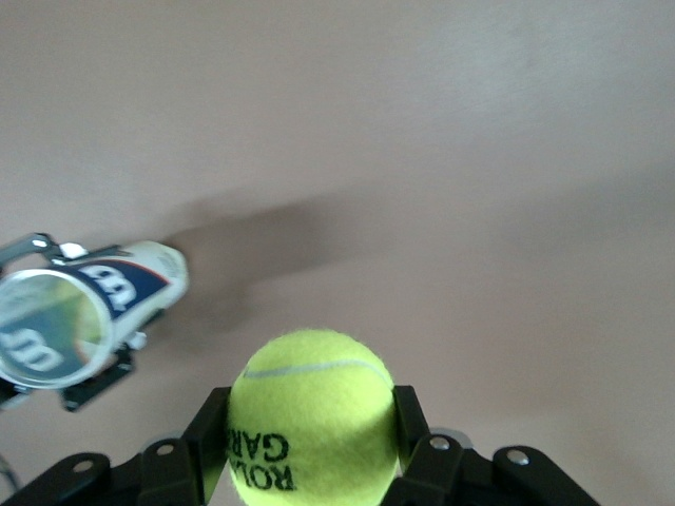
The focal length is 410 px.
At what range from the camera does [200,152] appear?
42.7 cm

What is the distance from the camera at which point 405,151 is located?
0.415 m

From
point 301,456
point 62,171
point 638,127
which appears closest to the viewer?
point 301,456

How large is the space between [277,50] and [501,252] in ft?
1.013

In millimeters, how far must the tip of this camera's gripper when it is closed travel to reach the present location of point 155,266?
262

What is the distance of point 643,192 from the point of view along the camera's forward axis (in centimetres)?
41.2

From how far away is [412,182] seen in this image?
42.3cm

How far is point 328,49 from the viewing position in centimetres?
39.5

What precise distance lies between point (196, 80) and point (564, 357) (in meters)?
0.499

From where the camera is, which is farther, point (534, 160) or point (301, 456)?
point (534, 160)

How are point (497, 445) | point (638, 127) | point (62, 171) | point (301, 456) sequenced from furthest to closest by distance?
point (497, 445)
point (62, 171)
point (638, 127)
point (301, 456)

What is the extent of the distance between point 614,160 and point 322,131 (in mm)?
295

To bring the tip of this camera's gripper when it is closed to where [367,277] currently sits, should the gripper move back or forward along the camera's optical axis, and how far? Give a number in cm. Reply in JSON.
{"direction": "forward", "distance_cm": 28.7}

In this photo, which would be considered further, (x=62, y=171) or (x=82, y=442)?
(x=82, y=442)

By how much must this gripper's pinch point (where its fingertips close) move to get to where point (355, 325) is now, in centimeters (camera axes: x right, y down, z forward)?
(2.9, 2.0, 30.1)

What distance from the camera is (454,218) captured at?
430 millimetres

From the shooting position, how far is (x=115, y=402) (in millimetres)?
504

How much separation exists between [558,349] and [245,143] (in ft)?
1.355

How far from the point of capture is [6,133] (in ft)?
1.393

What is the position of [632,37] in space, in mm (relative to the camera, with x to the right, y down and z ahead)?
(272, -203, 378)

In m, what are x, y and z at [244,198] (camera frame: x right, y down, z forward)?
(-0.103, -0.060, 0.437)

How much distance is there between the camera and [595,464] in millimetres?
492

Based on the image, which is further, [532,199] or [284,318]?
[284,318]

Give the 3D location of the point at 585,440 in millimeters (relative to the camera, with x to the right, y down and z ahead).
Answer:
(296, 223, 486)

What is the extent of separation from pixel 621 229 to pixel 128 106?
1.735ft

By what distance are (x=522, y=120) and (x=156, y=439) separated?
56.3 cm

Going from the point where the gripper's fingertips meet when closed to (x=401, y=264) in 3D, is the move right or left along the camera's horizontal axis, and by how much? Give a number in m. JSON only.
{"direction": "right", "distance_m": 0.077}
